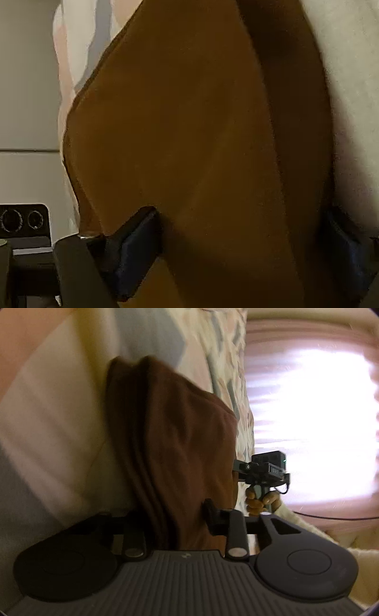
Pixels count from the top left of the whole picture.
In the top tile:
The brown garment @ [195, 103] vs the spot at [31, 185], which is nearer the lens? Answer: the brown garment @ [195, 103]
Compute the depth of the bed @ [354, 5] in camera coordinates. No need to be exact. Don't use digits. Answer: eleven centimetres
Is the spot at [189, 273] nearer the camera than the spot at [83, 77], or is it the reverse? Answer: the spot at [189, 273]
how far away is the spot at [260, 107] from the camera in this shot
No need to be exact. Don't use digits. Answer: eleven centimetres
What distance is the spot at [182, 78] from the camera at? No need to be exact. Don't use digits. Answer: thirteen centimetres
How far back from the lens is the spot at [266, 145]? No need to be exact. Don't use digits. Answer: eleven centimetres
